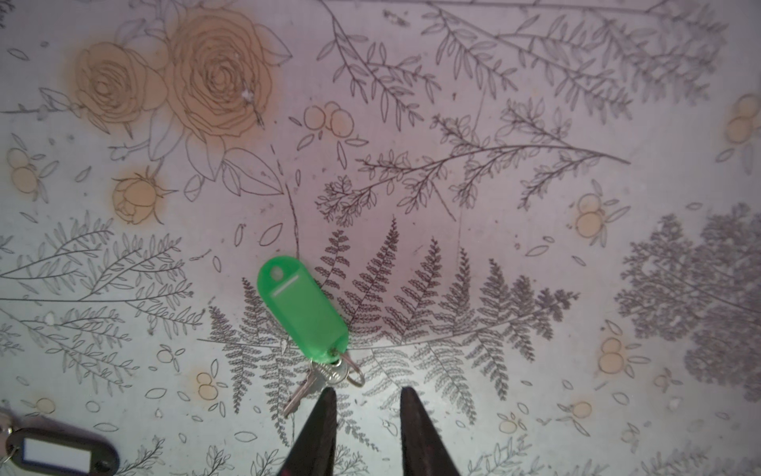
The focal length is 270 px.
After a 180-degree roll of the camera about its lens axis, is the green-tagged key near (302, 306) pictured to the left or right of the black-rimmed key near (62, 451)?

Left.

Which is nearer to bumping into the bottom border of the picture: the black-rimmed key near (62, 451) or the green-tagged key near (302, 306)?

The black-rimmed key.

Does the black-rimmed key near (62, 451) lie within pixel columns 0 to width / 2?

Yes.

